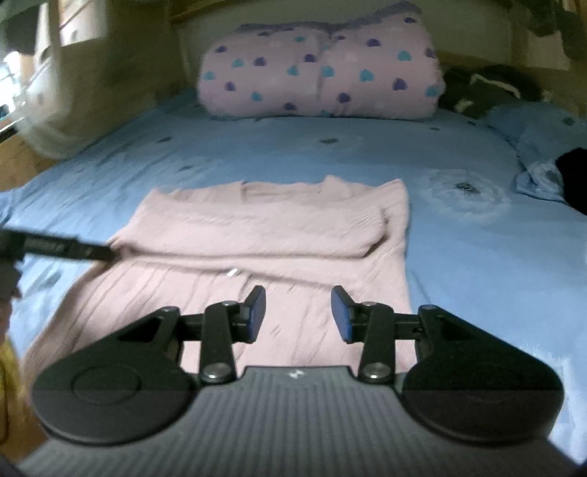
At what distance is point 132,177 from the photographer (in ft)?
2.013

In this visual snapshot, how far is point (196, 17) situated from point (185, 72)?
0.389m

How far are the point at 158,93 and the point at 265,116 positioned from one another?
2.949 feet

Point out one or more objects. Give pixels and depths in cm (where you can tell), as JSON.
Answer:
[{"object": "pink knit sweater", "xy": [271, 227], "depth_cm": 34.8}, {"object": "blue pillow", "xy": [539, 146]}]

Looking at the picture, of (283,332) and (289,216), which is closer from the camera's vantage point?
(283,332)

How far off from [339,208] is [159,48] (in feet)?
5.168

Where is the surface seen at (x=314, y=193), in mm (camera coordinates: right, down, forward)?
(26, -56, 441)

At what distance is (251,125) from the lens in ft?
2.890

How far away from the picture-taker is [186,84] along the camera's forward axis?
1.503 m

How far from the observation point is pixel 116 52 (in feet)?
2.971

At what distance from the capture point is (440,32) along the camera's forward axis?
94.7 cm

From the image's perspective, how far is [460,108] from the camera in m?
0.901

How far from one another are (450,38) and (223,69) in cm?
109.1

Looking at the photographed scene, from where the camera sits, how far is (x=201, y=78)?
2.903ft

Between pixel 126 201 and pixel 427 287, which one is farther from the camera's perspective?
pixel 126 201

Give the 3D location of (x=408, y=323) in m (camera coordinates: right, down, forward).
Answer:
(0.038, 0.034, 0.086)

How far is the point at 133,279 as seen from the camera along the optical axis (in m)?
0.305
